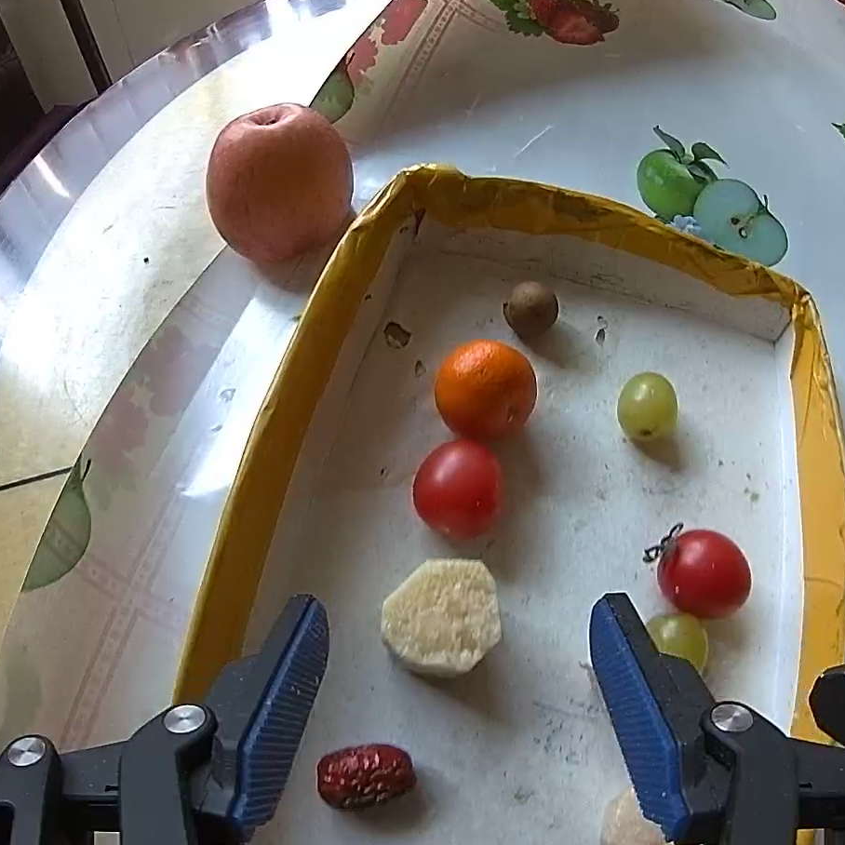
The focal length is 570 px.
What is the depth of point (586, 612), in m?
0.19
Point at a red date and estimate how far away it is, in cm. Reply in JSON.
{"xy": [365, 776], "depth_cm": 14.7}
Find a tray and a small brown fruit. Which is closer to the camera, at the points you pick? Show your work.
Tray: at (263, 443), depth: about 15.8 cm
Small brown fruit: at (530, 307), depth: about 21.5 cm
Compare the depths: 15.8 < 21.5
Answer: tray
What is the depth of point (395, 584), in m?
0.19
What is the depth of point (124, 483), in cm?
19.1
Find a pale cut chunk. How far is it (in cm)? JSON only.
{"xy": [440, 614], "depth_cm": 15.4}
